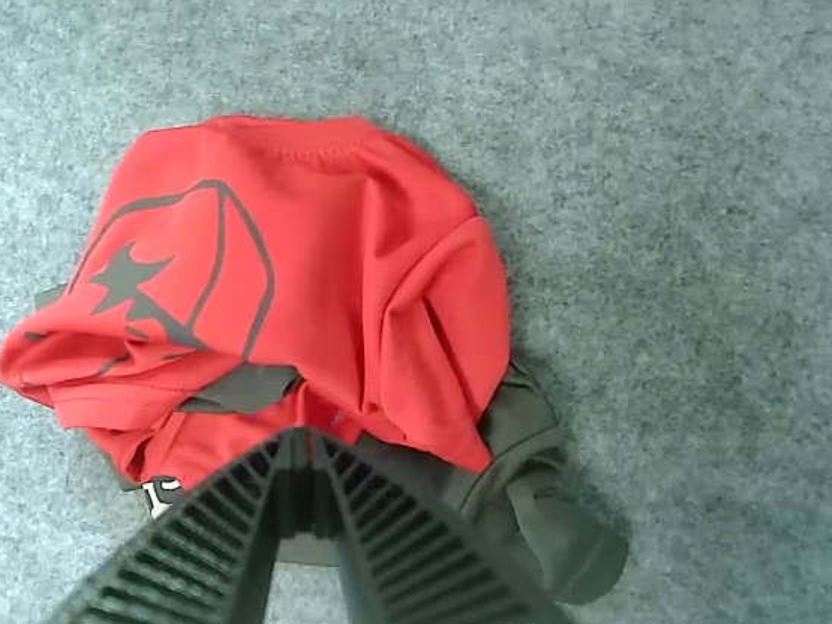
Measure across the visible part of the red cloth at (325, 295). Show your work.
Physical span ≈ 17.2 cm
Edges: (36, 312), (506, 285)
Span in pixels = sqrt((506 - 36)^2 + (312 - 285)^2) = 471 px
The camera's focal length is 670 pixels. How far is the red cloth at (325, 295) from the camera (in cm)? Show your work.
Depth = focal length * physical span / span in pixels = 670 * 17.2 / 471 = 24.5 cm
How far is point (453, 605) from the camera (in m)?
0.083
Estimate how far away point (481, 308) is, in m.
0.256
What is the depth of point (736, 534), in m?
0.277
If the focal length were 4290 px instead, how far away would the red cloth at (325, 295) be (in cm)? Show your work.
Depth = focal length * physical span / span in pixels = 4290 * 17.2 / 471 = 156.7 cm
